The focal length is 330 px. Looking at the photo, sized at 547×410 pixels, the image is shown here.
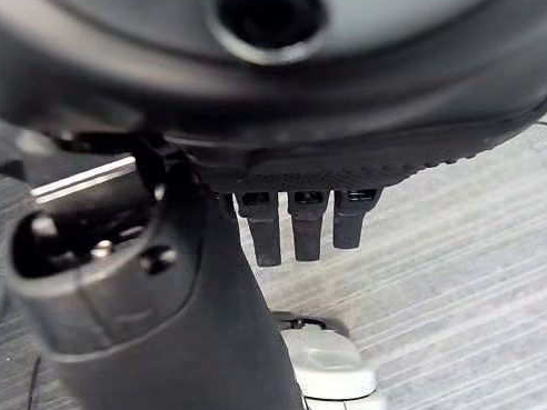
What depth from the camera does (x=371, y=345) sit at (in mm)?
621

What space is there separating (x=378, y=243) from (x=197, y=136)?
632 millimetres

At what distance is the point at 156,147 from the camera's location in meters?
0.068

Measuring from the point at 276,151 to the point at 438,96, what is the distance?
0.032 m

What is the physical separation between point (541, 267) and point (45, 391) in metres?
1.005

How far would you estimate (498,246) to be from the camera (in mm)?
604

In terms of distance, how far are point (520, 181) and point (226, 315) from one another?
28.52 inches

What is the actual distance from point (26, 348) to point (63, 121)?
3.032 ft

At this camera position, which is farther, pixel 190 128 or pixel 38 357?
pixel 38 357

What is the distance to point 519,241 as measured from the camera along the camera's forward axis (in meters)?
0.598

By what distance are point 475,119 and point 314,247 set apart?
11.3cm

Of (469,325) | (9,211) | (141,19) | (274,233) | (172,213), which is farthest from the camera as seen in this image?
(9,211)

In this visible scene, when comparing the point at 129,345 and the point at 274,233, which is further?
the point at 274,233

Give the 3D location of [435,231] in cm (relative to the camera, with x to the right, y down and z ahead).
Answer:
(31.2, 5.2, 63.0)

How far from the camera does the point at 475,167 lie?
63.4 centimetres

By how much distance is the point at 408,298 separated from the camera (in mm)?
620

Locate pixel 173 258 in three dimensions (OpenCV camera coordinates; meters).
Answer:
(-0.019, 0.010, 0.064)

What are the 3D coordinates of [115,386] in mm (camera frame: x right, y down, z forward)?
(-29, 34, 63)

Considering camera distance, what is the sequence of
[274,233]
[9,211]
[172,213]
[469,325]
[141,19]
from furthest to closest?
[9,211] → [469,325] → [274,233] → [172,213] → [141,19]

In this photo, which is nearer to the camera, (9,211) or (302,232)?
(302,232)

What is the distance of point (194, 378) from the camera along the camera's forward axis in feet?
0.225

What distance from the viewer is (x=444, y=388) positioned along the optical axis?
1.921 feet

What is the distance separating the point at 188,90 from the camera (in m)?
0.053
